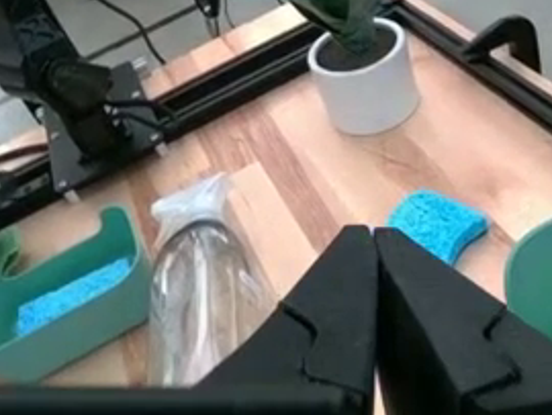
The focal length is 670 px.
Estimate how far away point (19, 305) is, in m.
0.590
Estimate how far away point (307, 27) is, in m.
0.804
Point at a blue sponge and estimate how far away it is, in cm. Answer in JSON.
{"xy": [440, 221], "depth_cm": 51.4}
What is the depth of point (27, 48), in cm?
62.8
